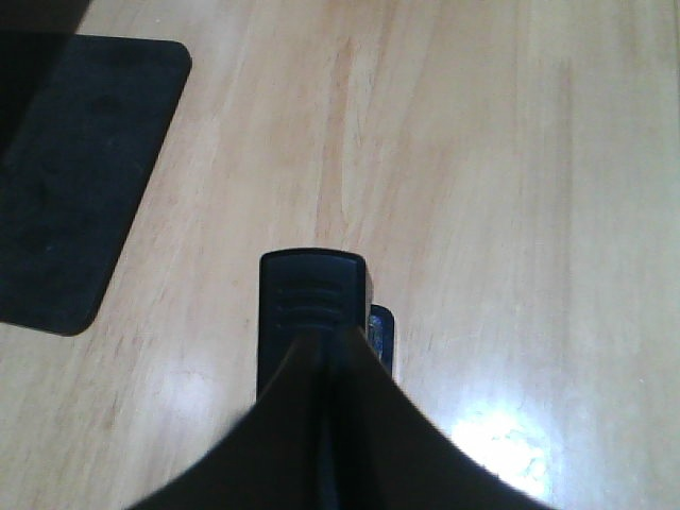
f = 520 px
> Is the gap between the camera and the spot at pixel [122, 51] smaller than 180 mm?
no
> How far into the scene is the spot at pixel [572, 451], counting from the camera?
approx. 198 mm
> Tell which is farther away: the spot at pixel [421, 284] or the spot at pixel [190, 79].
the spot at pixel [190, 79]
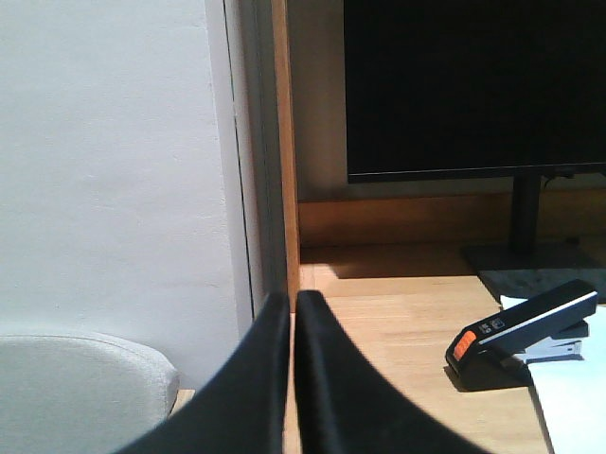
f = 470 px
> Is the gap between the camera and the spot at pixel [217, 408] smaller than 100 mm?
yes
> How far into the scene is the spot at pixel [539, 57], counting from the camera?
approx. 541 mm
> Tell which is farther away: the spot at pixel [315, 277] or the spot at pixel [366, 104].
the spot at pixel [315, 277]
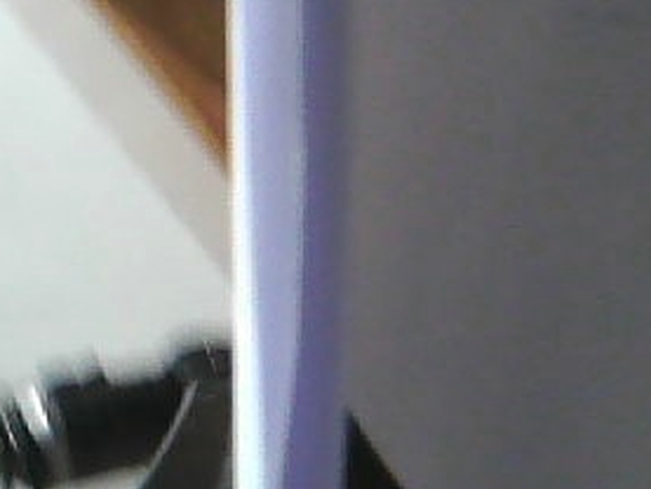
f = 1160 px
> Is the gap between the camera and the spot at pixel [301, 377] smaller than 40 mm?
no
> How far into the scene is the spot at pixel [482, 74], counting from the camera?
approx. 155 mm
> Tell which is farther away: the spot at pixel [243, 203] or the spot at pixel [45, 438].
the spot at pixel [45, 438]
